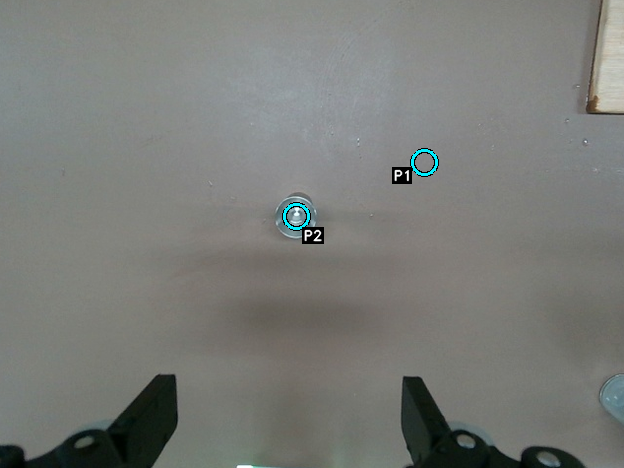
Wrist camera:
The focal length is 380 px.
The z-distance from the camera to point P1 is 54.2 cm.
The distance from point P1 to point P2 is 22.1 cm.
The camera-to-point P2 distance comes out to 43.9 cm.
